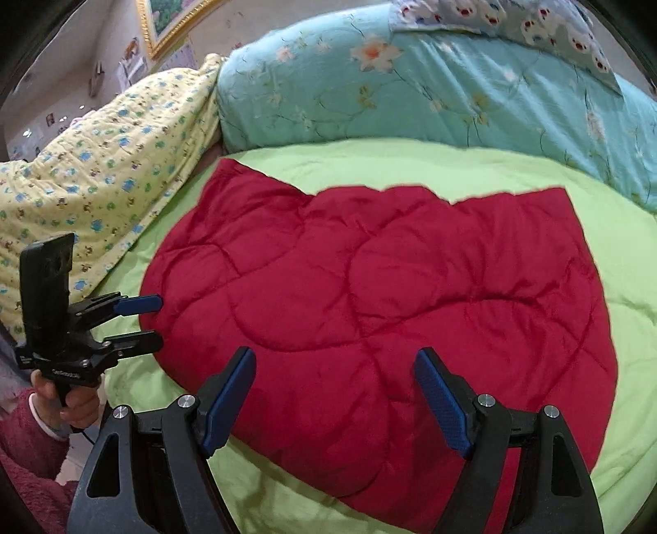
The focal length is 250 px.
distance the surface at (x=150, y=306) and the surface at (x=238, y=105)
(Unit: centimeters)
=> 69.9 cm
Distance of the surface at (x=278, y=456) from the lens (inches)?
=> 5.3 in
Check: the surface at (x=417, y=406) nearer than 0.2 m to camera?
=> yes
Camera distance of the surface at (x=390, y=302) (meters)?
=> 0.168 m
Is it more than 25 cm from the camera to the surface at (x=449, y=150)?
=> yes
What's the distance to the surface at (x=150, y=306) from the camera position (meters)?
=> 0.220 m
